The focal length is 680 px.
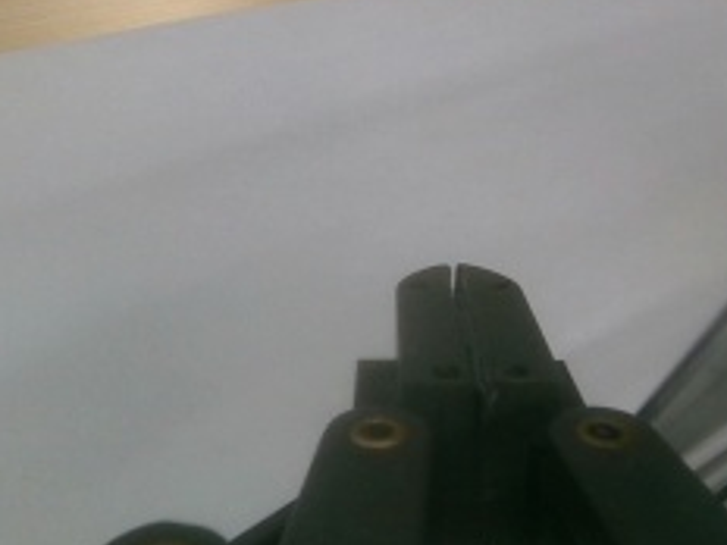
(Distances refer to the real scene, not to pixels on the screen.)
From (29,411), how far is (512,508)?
0.125 metres

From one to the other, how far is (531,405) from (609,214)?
167 mm

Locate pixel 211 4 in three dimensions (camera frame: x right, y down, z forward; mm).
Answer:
(-63, -112, 287)

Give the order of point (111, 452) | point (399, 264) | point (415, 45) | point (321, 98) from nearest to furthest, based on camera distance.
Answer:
point (111, 452) < point (399, 264) < point (321, 98) < point (415, 45)

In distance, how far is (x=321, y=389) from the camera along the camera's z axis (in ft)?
0.573

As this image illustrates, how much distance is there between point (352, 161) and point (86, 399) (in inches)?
4.21

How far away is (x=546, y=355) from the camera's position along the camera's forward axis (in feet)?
0.280

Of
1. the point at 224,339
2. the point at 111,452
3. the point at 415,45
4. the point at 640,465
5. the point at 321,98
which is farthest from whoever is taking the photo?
the point at 415,45

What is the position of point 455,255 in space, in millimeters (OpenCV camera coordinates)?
(28, -5, 207)

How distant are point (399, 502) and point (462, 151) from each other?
0.599ft

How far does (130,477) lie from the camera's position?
15.5cm

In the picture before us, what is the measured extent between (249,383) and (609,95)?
0.602 ft

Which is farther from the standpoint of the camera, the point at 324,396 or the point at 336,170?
the point at 336,170

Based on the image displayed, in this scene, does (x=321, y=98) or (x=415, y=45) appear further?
(x=415, y=45)

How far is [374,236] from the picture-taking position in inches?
8.08

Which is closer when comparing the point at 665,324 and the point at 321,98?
the point at 665,324

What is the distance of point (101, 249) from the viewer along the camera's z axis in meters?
0.186

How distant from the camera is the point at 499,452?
0.255ft

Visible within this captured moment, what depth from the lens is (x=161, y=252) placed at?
0.189m

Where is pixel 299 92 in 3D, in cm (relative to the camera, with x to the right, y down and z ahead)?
(-2.2, -6.1, 23.2)

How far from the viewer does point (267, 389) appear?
0.564ft

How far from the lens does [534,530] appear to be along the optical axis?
7.7 cm

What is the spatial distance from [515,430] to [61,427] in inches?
4.73
